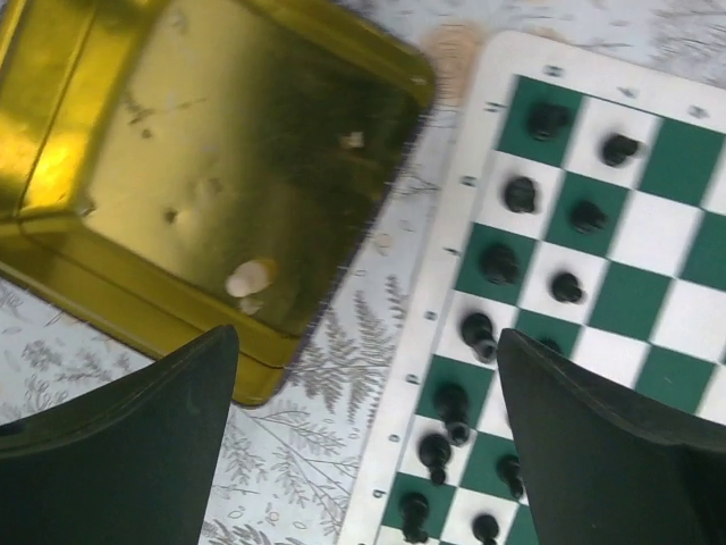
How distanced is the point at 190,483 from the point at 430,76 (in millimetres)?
171

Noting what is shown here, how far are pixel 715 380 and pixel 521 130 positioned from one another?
0.171m

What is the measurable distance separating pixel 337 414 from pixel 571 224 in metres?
0.163

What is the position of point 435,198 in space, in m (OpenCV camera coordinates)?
(0.037, -0.038, 0.249)

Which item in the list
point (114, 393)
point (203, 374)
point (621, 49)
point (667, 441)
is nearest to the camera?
point (667, 441)

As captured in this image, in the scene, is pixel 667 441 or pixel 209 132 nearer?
pixel 667 441

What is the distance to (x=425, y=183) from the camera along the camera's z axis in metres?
0.248

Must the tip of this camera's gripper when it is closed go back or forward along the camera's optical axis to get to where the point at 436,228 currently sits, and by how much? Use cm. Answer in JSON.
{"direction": "forward", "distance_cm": 10.3}

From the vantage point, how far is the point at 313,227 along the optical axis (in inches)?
10.07

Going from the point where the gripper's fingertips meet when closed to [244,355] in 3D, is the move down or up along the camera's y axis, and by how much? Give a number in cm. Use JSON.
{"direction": "down", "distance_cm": 2.1}

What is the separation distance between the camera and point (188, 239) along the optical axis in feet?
0.859

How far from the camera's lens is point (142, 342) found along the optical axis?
219 millimetres

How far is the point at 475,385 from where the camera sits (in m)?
0.265

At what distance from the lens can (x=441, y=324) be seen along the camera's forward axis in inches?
10.25

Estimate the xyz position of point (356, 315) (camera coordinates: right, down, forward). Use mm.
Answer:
(-3, 23, 264)

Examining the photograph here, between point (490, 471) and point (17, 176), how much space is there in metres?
0.289

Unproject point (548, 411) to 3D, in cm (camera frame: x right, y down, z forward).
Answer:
(4.1, 3.1, 10.6)

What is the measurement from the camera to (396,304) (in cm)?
26.1

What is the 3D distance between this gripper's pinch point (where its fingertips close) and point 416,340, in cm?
11.8

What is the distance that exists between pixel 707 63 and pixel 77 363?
14.47 inches

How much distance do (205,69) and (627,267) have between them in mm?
237

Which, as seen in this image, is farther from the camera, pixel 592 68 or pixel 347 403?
pixel 347 403

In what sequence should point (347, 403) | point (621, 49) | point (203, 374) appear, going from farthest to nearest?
point (347, 403)
point (621, 49)
point (203, 374)

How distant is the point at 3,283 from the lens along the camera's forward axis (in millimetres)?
277

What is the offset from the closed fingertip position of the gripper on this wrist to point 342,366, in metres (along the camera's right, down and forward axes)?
(-0.014, 0.031, 0.121)

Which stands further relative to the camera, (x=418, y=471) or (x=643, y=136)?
(x=418, y=471)

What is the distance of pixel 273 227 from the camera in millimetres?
257
